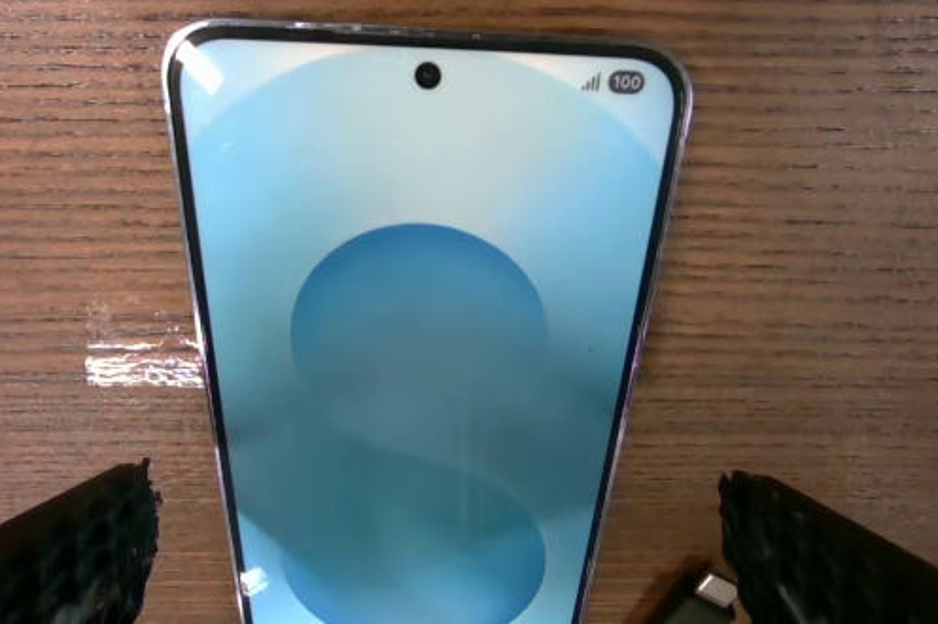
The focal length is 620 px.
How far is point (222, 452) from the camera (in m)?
0.109
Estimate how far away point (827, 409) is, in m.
0.117
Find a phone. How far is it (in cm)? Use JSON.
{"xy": [428, 171], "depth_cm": 8.8}
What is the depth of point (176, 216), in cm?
9.8
